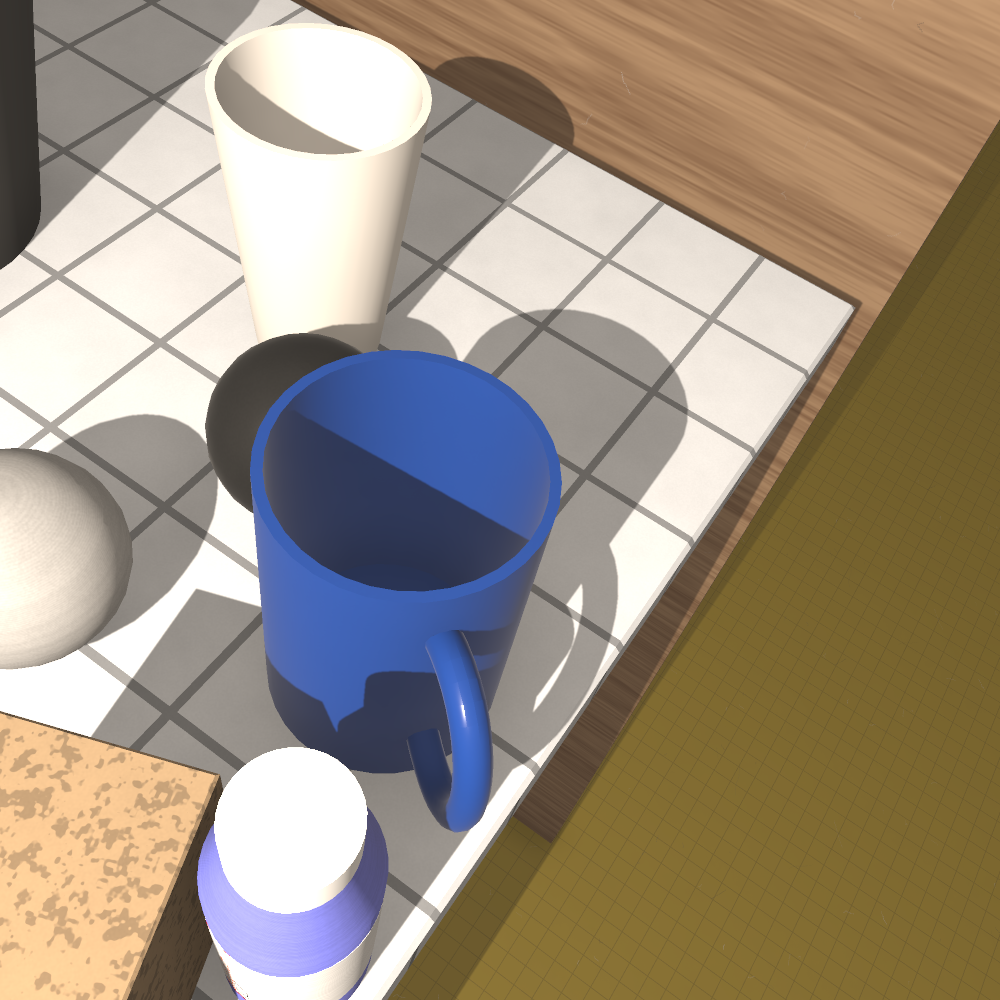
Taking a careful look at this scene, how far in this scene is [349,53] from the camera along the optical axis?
36.6 centimetres

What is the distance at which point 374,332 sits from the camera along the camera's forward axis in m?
0.414

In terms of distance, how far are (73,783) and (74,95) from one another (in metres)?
0.376

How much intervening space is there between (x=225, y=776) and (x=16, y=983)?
114 mm

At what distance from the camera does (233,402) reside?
33.5 cm

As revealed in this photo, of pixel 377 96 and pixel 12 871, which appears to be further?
pixel 377 96

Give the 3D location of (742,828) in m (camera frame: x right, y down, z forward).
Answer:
(0.301, 0.408, 1.307)

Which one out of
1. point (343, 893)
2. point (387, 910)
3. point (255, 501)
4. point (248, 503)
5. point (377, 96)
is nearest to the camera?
point (343, 893)

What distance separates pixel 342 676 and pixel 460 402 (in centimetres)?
8.2

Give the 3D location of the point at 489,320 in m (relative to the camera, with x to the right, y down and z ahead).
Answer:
(-0.004, -0.077, 0.451)

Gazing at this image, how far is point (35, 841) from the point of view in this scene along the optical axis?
22.8 cm

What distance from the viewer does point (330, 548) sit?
0.350 m

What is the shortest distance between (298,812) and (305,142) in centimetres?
26.8

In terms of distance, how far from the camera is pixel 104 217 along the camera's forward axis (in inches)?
17.81

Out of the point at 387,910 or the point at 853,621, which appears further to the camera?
the point at 853,621

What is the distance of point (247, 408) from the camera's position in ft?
1.089

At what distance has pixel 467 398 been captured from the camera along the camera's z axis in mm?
292
